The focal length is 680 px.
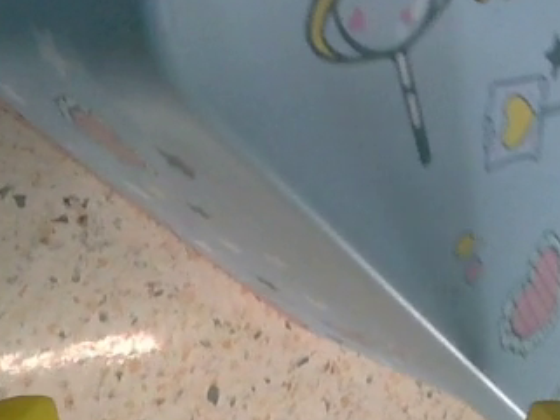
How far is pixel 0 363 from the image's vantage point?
0.414 feet

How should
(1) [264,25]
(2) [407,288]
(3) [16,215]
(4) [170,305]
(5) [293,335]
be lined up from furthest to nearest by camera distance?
(5) [293,335] → (4) [170,305] → (3) [16,215] → (2) [407,288] → (1) [264,25]

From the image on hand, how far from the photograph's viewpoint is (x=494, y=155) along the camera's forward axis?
0.285ft

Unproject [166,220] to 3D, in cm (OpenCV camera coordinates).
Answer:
(-2.2, 0.2, 13.2)

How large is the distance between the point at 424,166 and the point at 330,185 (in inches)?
0.55

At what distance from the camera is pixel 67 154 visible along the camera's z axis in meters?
0.127

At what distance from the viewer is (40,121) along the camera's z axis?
0.366 feet

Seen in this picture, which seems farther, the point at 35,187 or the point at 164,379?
the point at 164,379

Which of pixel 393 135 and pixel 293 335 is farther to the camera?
pixel 293 335

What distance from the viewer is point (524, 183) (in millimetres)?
93

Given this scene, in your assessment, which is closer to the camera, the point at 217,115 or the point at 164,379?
the point at 217,115

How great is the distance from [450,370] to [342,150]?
0.044 m

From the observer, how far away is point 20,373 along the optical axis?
0.129 m

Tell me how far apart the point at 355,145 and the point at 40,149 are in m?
0.074

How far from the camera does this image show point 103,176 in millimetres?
126

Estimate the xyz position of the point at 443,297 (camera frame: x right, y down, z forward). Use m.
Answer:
(0.021, 0.011, 0.086)

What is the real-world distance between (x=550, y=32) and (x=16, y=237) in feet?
0.313

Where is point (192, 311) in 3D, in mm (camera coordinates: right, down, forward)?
(-20, 23, 153)

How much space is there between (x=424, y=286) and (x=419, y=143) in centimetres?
1.8

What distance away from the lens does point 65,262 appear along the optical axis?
0.131 metres

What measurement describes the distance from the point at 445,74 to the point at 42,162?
7.8 centimetres

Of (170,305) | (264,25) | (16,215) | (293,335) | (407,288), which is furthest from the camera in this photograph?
(293,335)

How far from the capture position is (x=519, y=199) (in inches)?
3.65
